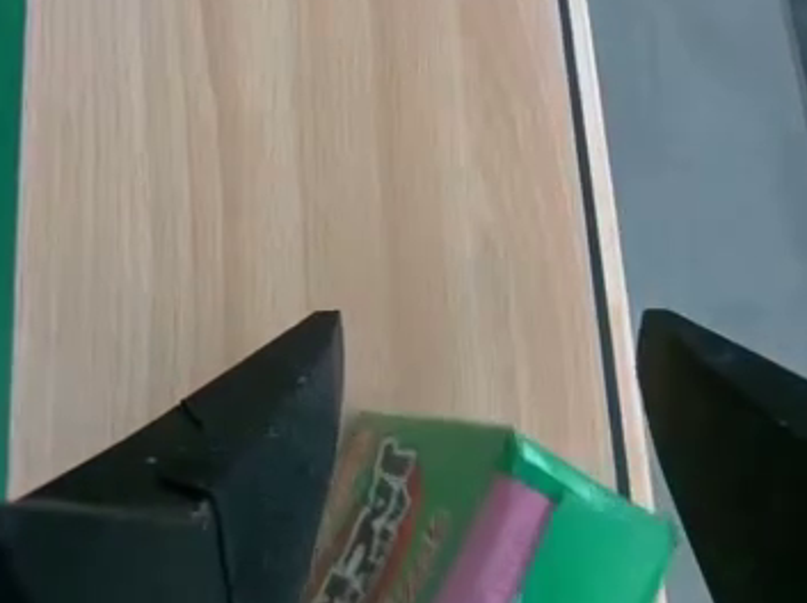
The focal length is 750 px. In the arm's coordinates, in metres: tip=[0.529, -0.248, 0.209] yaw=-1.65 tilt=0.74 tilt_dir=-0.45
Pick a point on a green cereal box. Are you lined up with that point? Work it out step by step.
Green cereal box: pixel (478, 526)
Spot straight below the gripper: (331, 415)
Gap right in the picture ≈ 0.006 m
Gap up in the picture ≈ -0.027 m
Picture right, in the arm's axes = (cos(yaw), sin(yaw)) = (cos(-1.65), sin(-1.65)) = (-0.079, -0.997)
Picture up, in the arm's axes = (-sin(yaw), cos(yaw)) = (0.997, -0.079)
Move = gap right · picture right + gap up · picture up = 0.006 · (-0.079, -0.997) + (-0.027) · (0.997, -0.079) = (-0.027, -0.004) m
New position = tip + move = (0.529, -0.248) + (-0.027, -0.004) = (0.502, -0.252) m
Length of the move = √((-0.027)² + (-0.004)²) = 0.027 m
Lined up (within 0.02 m)? 0.027 ≥ 0.02, so no
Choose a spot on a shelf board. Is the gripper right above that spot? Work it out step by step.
Shelf board: pixel (305, 115)
Spot straight below the gripper: (331, 415)
Gap right in the picture ≈ -0.017 m
Gap up in the picture ≈ 0.098 m
Picture right, in the arm's axes = (cos(yaw), sin(yaw)) = (cos(-1.65), sin(-1.65)) = (-0.079, -0.997)
Picture up, in the arm's axes = (-sin(yaw), cos(yaw)) = (0.997, -0.079)
Move = gap right · picture right + gap up · picture up = -0.017 · (-0.079, -0.997) + 0.098 · (0.997, -0.079) = (0.099, 0.009) m
New position = tip + move = (0.529, -0.248) + (0.099, 0.009) = (0.628, -0.239) m
Length of the move = √(0.099² + 0.009²) = 0.099 m
Lined up (within 0.02 m)? 0.099 ≥ 0.02, so no
